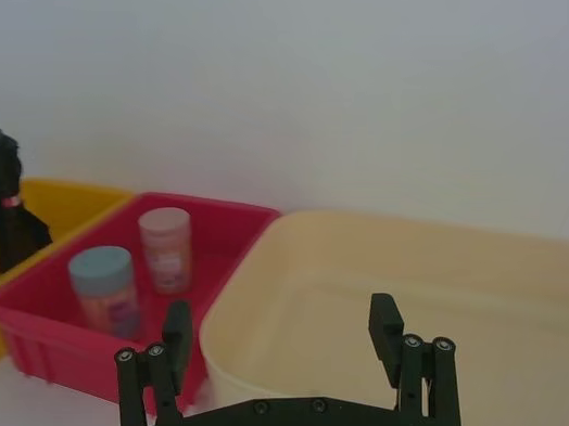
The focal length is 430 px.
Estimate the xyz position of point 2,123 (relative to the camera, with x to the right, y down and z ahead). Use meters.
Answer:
(-0.382, -0.122, 0.557)

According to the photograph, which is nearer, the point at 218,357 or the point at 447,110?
the point at 218,357

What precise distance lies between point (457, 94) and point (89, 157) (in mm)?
434

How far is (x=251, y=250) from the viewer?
0.383m

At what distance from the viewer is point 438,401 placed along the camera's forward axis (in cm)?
12.8

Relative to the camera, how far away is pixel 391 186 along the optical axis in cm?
43.4

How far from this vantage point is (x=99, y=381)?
0.311 metres

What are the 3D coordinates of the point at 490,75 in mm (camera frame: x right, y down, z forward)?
(173, -116, 366)

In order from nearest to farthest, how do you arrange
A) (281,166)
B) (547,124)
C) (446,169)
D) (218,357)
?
(218,357), (547,124), (446,169), (281,166)

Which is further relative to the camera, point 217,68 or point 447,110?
point 217,68

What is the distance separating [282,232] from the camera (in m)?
0.439

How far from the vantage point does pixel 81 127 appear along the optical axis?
0.522 meters

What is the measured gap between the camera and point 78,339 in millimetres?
291

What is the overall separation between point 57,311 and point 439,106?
0.397 meters

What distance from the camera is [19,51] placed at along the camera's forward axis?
50.3cm

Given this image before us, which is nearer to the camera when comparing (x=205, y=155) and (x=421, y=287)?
(x=421, y=287)

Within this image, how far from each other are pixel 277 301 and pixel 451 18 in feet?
0.969

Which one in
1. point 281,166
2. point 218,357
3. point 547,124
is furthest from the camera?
point 281,166

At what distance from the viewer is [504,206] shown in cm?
40.7

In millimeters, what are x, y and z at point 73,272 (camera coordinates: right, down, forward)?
(-170, 48, 333)

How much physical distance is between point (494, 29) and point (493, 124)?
0.254ft

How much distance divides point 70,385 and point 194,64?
325 mm

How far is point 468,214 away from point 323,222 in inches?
5.55
